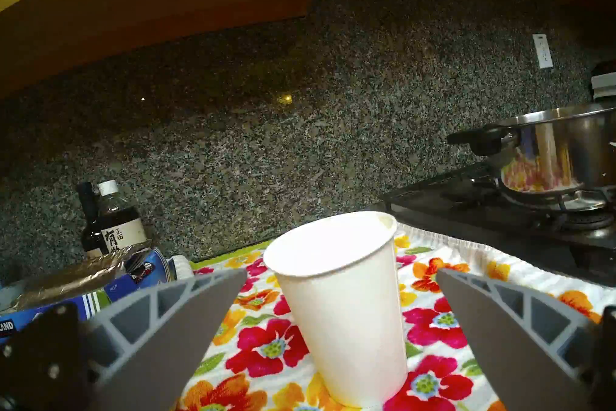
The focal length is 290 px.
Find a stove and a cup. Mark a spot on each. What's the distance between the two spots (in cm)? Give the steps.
Stove: at (598, 242), depth ≈ 22.4 cm
Cup: at (355, 272), depth ≈ 14.5 cm
Offset across the image ≈ 21.6 cm
Depth offset = 22.4 − 14.5 = 7.9 cm
Distance = √(offset across the image² + depth offset²) = √(21.6² + 7.9²) = 23.0 cm
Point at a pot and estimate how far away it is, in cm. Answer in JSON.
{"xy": [544, 154], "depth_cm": 29.9}
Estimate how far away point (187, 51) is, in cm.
56.4
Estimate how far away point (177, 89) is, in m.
0.56
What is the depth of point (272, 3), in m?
0.55
